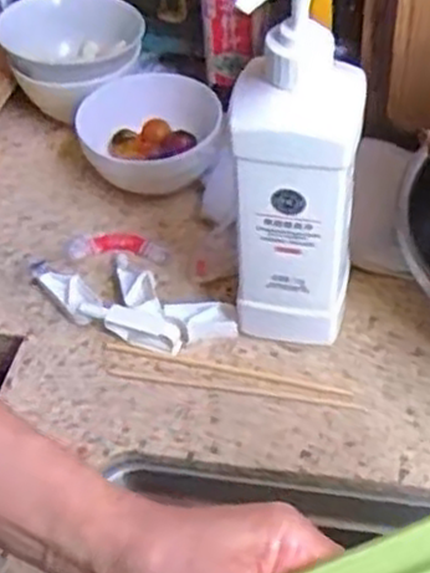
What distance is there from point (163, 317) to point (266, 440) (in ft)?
0.424

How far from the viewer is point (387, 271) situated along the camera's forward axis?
68.8 cm

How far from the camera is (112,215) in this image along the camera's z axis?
2.537 ft

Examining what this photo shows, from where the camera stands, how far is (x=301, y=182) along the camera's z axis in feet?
1.749

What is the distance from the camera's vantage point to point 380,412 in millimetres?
608

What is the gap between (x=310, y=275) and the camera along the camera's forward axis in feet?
1.941

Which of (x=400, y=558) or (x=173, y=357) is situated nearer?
(x=400, y=558)

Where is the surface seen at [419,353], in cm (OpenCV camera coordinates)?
(15.8, 5.2, 64.0)

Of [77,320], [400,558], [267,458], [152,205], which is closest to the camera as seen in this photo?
[400,558]

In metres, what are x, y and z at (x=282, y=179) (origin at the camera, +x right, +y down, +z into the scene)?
(0.043, -0.067, 0.535)

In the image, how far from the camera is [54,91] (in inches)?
32.28

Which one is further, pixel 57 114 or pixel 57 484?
pixel 57 114

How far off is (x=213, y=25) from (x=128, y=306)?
0.298 metres

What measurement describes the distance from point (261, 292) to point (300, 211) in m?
0.087

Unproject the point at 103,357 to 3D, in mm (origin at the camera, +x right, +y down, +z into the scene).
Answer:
(-86, 55, 660)

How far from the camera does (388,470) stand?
57.8cm

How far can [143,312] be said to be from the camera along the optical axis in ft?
2.158

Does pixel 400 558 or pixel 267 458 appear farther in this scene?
pixel 267 458

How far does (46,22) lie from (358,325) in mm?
443

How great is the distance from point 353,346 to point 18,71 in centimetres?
40.8

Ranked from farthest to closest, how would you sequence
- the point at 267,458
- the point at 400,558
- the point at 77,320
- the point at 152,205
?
the point at 152,205, the point at 77,320, the point at 267,458, the point at 400,558

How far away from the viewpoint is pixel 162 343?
25.73 inches

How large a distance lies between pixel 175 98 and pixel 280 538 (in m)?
0.507
